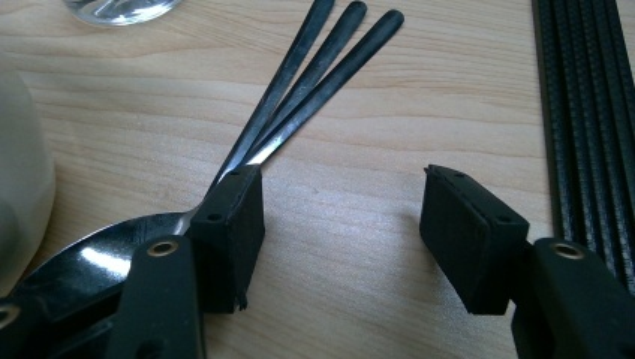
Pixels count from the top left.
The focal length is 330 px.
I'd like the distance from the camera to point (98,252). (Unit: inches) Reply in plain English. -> Relative to the camera, point (98,252) sits at a depth of 3.1 in.
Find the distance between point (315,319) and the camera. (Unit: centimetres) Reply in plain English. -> The camera is separated from point (315,319) by 9.4 cm.
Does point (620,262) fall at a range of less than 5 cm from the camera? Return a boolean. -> False
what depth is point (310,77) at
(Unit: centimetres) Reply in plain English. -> From the lens, point (310,77) is about 14.1 cm away.
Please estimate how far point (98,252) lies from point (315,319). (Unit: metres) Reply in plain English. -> From point (98,252) to point (315,319) it is 0.059 m.
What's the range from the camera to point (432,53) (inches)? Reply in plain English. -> From where the picture was taken, point (432,53) is about 5.9 in away.
